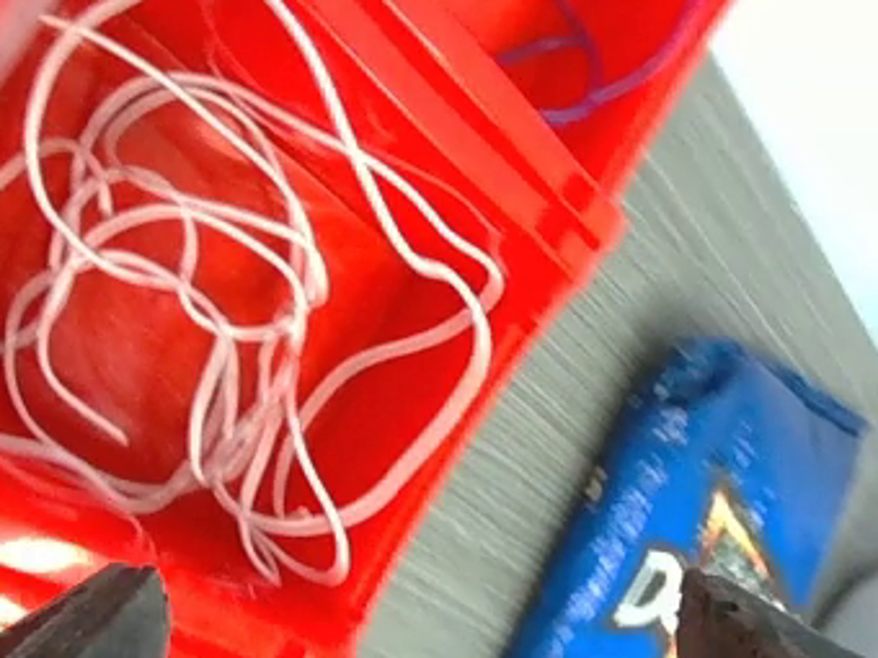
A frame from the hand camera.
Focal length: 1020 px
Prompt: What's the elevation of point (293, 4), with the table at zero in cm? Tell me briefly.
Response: Its height is 6.6 cm.

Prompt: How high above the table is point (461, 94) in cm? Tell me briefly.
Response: It's 7.4 cm up.

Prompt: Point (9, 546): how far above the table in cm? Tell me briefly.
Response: It's 7.5 cm up.

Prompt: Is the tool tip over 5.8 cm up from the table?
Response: Yes

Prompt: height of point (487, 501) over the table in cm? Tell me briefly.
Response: Its height is 0.0 cm.

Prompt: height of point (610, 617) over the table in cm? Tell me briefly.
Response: Its height is 2.1 cm.

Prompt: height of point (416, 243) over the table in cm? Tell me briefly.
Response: It's 3.1 cm up.

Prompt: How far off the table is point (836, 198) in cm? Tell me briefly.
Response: Its height is 0.0 cm.

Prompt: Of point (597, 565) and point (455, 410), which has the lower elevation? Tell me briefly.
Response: It's point (597, 565).

